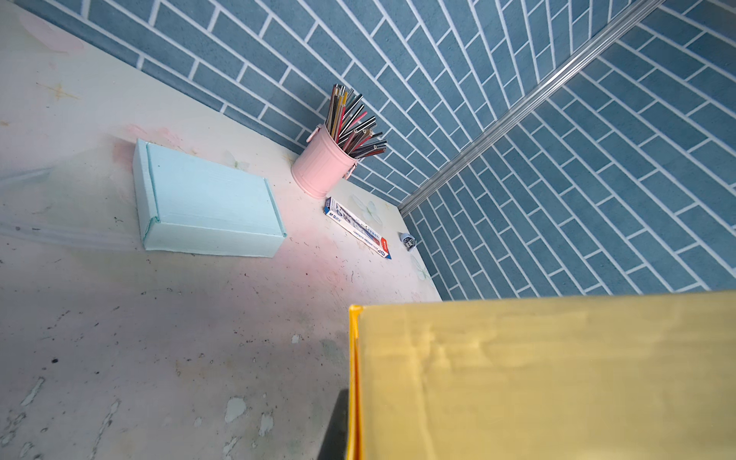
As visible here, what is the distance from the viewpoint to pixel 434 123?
2.355 feet

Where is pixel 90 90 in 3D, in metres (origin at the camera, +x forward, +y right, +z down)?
(0.316, -0.326, -0.185)

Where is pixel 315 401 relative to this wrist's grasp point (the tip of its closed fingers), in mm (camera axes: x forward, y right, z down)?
(219, -50, 118)

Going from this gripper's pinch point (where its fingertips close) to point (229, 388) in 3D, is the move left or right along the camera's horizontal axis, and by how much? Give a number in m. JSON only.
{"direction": "left", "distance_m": 0.126}

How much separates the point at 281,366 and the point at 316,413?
0.215 feet

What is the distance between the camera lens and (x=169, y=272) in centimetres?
27.1

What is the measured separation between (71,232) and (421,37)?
615 mm

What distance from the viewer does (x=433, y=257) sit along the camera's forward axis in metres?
0.895

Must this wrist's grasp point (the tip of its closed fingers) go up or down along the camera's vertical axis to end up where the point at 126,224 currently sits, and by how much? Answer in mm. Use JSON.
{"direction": "up", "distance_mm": 77}

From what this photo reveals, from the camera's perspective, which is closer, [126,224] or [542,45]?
[126,224]

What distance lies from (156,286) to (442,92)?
695 millimetres

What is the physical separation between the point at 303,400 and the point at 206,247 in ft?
0.666

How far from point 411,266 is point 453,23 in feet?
1.710

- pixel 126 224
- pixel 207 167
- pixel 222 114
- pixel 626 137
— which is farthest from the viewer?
pixel 626 137

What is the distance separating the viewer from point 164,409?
0.701 ft

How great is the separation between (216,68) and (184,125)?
0.420ft

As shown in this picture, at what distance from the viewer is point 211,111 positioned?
1.497 feet

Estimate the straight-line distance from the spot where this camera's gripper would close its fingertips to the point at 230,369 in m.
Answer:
0.224

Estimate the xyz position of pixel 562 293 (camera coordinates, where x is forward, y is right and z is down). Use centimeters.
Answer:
(65.3, 51.8, 10.0)

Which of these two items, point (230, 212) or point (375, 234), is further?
point (375, 234)

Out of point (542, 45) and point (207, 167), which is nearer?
point (207, 167)

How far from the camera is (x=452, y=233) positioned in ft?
2.834

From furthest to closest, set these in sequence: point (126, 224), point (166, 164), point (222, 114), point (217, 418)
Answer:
1. point (222, 114)
2. point (166, 164)
3. point (126, 224)
4. point (217, 418)

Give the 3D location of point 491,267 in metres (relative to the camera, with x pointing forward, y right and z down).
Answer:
(0.771, 0.399, 0.048)

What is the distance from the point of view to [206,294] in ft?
0.939

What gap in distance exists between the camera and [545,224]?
0.698 meters

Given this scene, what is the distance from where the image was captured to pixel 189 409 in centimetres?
22.5
